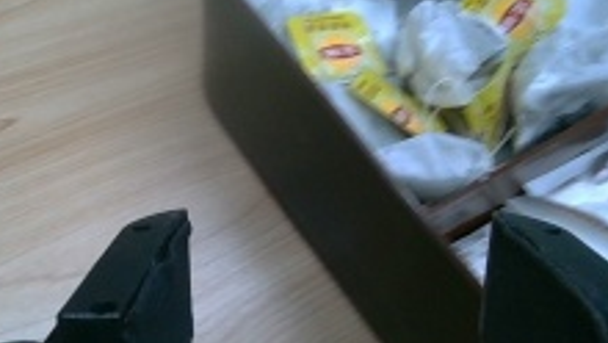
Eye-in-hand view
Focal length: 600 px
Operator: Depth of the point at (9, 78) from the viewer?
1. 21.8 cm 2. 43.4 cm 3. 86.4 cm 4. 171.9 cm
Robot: 1
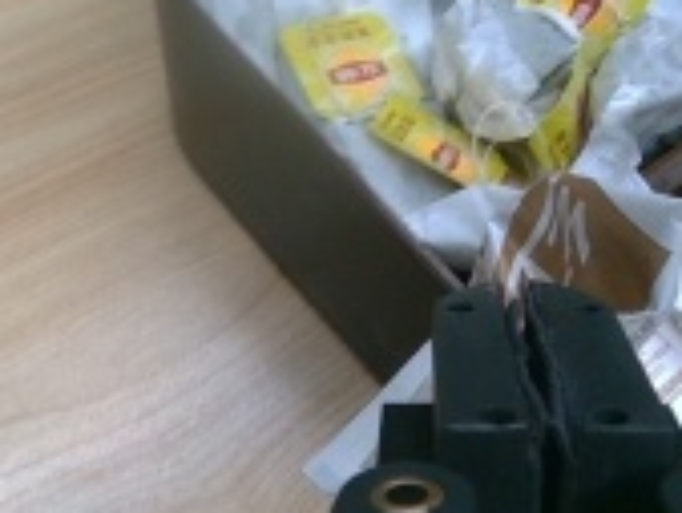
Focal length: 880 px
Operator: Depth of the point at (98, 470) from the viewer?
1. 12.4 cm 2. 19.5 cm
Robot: 2
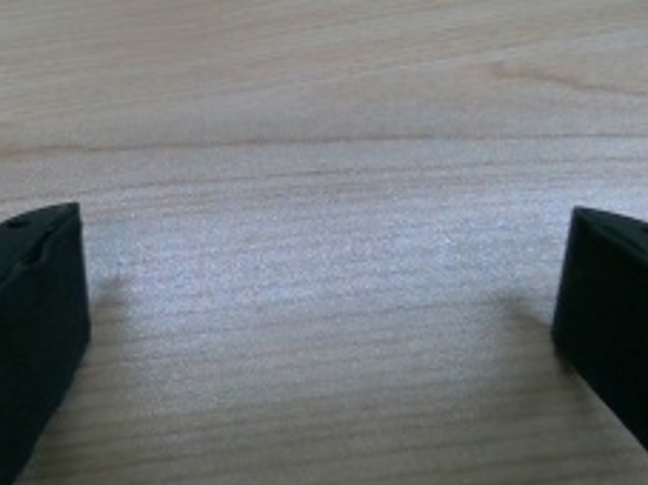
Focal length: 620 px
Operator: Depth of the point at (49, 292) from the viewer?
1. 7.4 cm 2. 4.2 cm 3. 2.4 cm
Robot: 1
